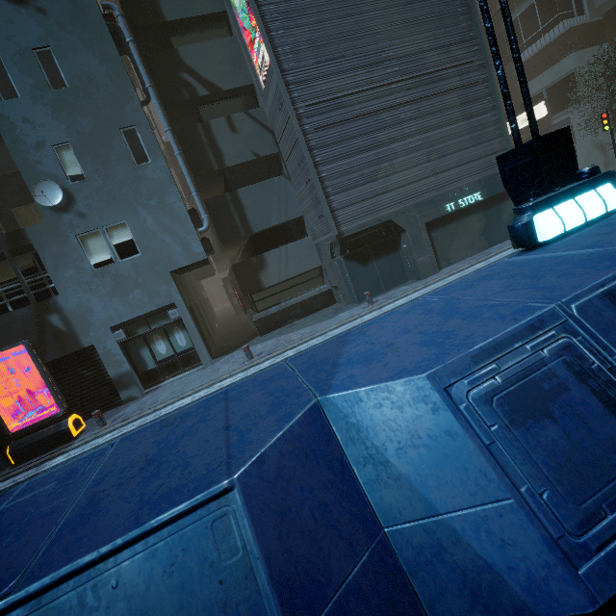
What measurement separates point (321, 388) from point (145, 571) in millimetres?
1038

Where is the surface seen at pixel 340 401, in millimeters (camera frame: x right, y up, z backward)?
(166, -484, -1589)

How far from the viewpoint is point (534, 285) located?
6.66 ft

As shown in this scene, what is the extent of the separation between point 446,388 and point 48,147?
14374mm

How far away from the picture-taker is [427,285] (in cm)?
1194

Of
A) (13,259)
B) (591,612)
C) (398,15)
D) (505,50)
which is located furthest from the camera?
(505,50)

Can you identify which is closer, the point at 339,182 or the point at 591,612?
the point at 591,612

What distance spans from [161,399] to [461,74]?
56.8ft

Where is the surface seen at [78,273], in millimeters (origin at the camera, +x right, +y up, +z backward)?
(-8169, 1216, -10961)

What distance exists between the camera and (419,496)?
4.39ft

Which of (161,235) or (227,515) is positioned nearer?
(227,515)

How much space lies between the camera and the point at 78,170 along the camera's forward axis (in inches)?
425

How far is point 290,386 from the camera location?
1938mm

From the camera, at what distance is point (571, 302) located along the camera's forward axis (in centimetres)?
166

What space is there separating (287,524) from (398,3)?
670 inches

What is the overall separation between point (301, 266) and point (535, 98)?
1237 inches

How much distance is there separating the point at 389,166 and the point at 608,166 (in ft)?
92.3

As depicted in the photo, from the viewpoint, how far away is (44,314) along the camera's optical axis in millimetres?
10766

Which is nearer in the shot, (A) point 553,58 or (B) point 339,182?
(B) point 339,182

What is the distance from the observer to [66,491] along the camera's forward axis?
1.70 metres

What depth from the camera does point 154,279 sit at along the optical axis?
38.1 ft

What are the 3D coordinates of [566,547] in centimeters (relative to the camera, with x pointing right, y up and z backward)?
(95, -88, -113)

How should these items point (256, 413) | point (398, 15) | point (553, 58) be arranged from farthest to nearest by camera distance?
point (553, 58)
point (398, 15)
point (256, 413)
